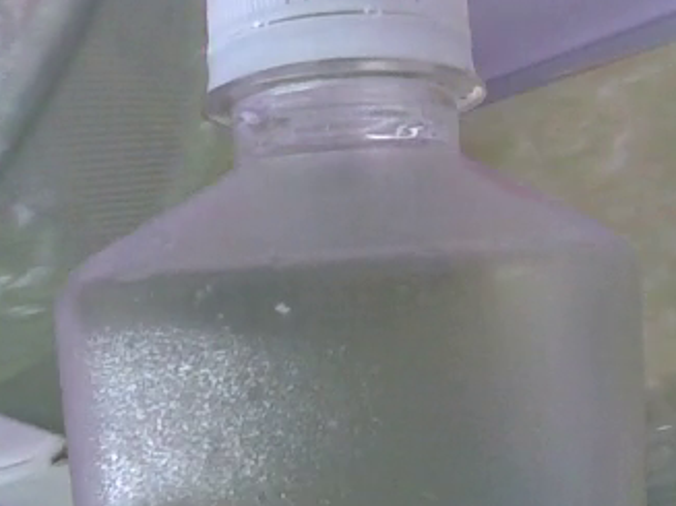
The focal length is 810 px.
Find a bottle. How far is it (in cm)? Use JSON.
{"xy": [352, 376], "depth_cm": 6.2}
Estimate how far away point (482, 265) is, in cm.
6.3
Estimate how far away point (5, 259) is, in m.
0.292
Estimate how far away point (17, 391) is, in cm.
35.9
